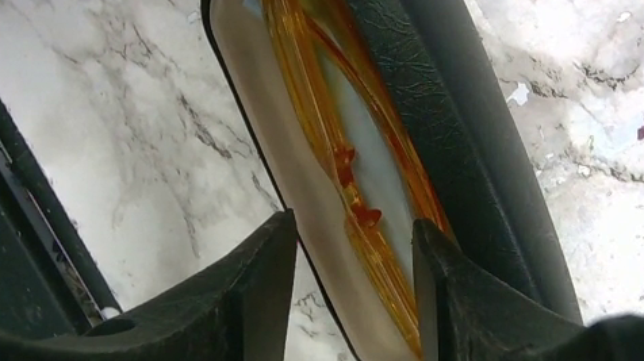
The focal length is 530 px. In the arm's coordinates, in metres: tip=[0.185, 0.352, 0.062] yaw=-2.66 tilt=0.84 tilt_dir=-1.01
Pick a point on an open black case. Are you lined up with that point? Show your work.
Open black case: pixel (464, 145)
Where the gripper would land if it went straight down: (363, 218)
Error right in the picture ≈ 0.029 m
Error up in the picture ≈ 0.023 m
Picture right, in the arm's axes = (cos(yaw), sin(yaw)) = (cos(-2.66), sin(-2.66)) = (-0.886, -0.463)
Picture up, in the arm's axes = (-sin(yaw), cos(yaw)) = (0.463, -0.886)
Move = error right × picture right + error up × picture up = 0.029 × (-0.886, -0.463) + 0.023 × (0.463, -0.886) = (-0.015, -0.034) m
Target = tip + move = (0.185, 0.352) + (-0.015, -0.034) = (0.170, 0.318) m
Length of the move = √((-0.015)² + (-0.034)²) = 0.037 m
Lined up (within 0.02 m)? 0.037 ≥ 0.02, so no
